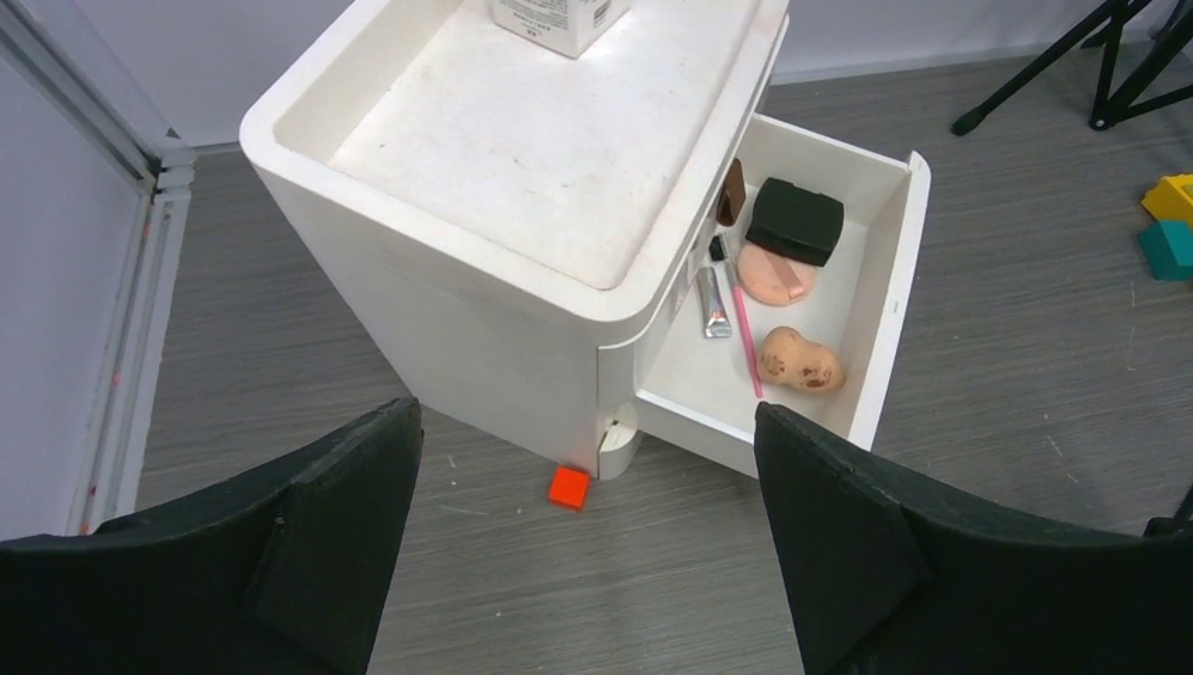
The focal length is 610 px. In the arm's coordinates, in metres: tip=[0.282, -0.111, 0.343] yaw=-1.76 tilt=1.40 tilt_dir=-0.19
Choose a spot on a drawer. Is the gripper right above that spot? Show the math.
Drawer: at (884, 179)
Going straight down, the gripper lands at: (585, 596)
Offset right in the image ≈ 0.215 m
Offset up in the image ≈ 0.261 m
Image right, in the arm's axes = (cos(yaw), sin(yaw)) = (cos(-1.76), sin(-1.76)) = (-0.188, -0.982)
Image up, in the arm's axes = (-sin(yaw), cos(yaw)) = (0.982, -0.188)
Move = offset right * image right + offset up * image up = 0.215 * (-0.188, -0.982) + 0.261 * (0.982, -0.188) = (0.216, -0.260) m
New position = tip + move = (0.282, -0.111) + (0.216, -0.260) = (0.498, -0.371) m
Distance to move = sqrt(0.216^2 + (-0.260)^2) = 0.338 m
Lined up (within 0.02 m)? 0.338 >= 0.02, so no
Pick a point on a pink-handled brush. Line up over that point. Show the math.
Pink-handled brush: at (722, 256)
Going straight down, the gripper lands at: (585, 596)
Offset right in the image ≈ 0.102 m
Offset up in the image ≈ 0.224 m
Image right, in the arm's axes = (cos(yaw), sin(yaw)) = (cos(-1.76), sin(-1.76)) = (-0.188, -0.982)
Image up, in the arm's axes = (-sin(yaw), cos(yaw)) = (0.982, -0.188)
Move = offset right * image right + offset up * image up = 0.102 * (-0.188, -0.982) + 0.224 * (0.982, -0.188) = (0.201, -0.142) m
New position = tip + move = (0.282, -0.111) + (0.201, -0.142) = (0.483, -0.253) m
Distance to move = sqrt(0.201^2 + (-0.142)^2) = 0.246 m
Lined up to begin with (within 0.02 m)? 0.246 >= 0.02, so no
